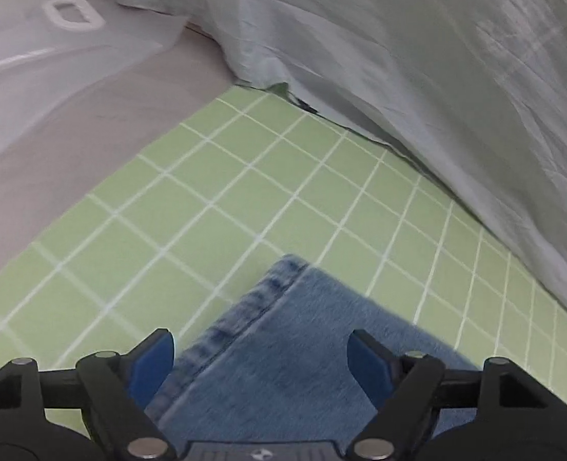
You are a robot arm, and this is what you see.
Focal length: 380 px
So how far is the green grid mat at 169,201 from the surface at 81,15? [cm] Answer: 25.5 centimetres
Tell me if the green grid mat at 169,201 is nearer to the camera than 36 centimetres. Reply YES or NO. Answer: YES
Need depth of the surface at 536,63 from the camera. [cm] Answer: 21.9 centimetres
